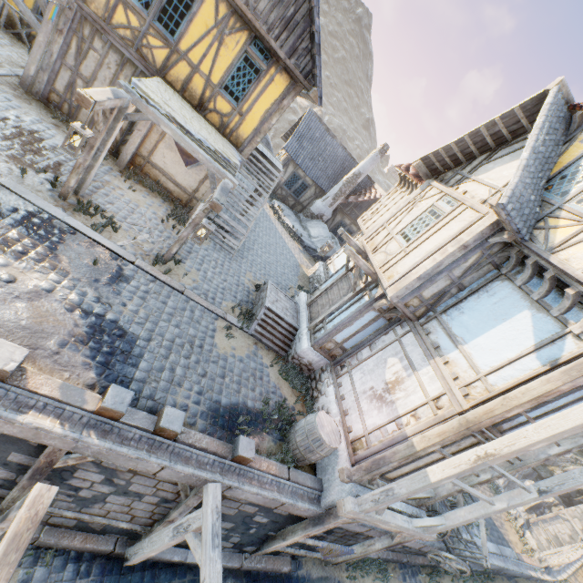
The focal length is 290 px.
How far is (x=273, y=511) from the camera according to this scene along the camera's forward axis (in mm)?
6891

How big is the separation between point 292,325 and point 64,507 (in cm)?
690

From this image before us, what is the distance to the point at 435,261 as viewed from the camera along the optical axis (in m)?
7.21

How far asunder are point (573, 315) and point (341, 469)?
5727mm

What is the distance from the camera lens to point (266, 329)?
948 cm

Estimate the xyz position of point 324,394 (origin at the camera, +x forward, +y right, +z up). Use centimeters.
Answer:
(882, 101, -313)

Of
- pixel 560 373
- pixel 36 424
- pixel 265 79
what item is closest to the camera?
pixel 36 424

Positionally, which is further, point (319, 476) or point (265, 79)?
point (265, 79)

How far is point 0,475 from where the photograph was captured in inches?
189

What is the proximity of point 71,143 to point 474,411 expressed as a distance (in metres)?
9.08

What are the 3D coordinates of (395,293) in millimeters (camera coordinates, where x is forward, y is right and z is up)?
(7664, 2742, -60)

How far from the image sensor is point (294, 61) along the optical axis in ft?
28.0

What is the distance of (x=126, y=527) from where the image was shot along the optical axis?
6.02 meters

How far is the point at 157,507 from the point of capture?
600cm

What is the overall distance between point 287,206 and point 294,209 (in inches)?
30.3

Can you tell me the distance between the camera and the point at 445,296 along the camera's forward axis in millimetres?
7660

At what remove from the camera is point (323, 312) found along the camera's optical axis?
10.0 metres

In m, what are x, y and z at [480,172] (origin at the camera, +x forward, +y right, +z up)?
(8.39, 5.44, 3.42)

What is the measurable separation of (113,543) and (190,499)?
6.86 ft

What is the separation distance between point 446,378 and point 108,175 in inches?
436

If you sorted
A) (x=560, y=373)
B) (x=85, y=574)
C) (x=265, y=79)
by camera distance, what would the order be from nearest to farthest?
(x=560, y=373) < (x=85, y=574) < (x=265, y=79)

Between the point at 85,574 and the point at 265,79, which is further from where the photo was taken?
the point at 265,79

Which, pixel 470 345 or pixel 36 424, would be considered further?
pixel 470 345
